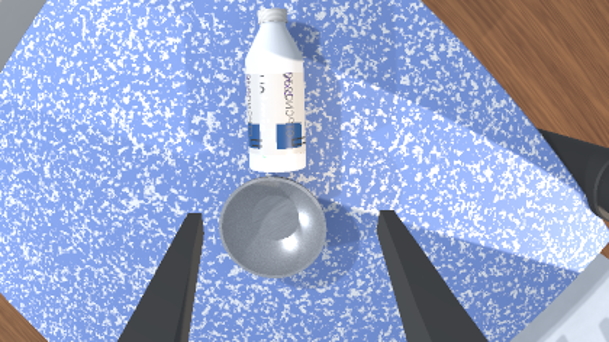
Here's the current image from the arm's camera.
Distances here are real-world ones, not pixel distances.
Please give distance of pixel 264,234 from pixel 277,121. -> 0.148 meters
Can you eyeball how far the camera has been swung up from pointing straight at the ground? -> 12°
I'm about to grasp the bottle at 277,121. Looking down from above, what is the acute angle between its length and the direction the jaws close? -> 89°
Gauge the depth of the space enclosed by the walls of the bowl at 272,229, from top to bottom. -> 0.039 meters
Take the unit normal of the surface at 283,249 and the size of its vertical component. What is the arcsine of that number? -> 51°
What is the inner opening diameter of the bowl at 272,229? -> 0.108 meters
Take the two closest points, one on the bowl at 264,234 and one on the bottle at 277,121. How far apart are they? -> 0.009 meters
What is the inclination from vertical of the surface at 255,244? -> 51°
